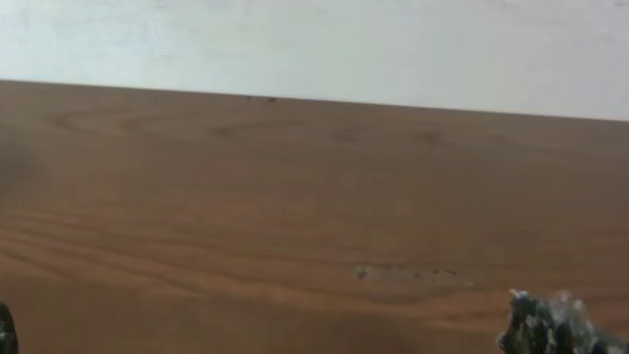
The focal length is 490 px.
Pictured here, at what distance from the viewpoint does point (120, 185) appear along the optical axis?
429mm

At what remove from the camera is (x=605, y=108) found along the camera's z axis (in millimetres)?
607

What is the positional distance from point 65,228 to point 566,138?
0.518m

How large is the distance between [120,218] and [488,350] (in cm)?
28.5

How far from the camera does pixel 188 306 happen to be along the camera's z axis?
0.315 metres

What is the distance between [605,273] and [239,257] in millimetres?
267

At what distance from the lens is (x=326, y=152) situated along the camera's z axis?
50.7 centimetres

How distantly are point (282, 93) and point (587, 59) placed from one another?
34.3 centimetres

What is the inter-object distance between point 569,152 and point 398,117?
0.177m

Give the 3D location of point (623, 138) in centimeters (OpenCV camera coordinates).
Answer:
(33.3, -4.2, 57.5)

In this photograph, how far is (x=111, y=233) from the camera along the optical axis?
14.58 inches

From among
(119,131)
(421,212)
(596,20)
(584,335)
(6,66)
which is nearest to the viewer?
(584,335)

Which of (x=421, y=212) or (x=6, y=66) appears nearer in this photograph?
(x=421, y=212)

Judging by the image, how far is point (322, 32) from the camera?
0.574 m

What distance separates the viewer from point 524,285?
363 millimetres

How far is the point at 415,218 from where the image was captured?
0.421m

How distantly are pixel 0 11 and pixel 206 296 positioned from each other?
50.7 centimetres

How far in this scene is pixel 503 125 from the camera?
1.927 feet

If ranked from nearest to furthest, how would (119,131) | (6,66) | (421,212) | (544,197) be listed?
(421,212)
(544,197)
(119,131)
(6,66)

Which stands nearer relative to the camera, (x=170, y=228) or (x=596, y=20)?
(x=170, y=228)

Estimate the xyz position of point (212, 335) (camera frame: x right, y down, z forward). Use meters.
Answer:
(-0.064, 0.099, 0.298)

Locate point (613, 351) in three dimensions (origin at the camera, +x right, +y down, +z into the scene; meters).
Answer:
(0.046, 0.027, 0.082)

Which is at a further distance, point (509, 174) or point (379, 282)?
point (509, 174)
